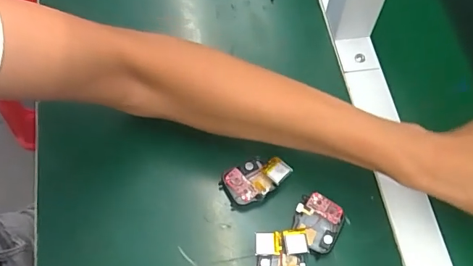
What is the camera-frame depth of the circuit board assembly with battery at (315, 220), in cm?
35.6
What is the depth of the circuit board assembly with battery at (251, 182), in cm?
37.0
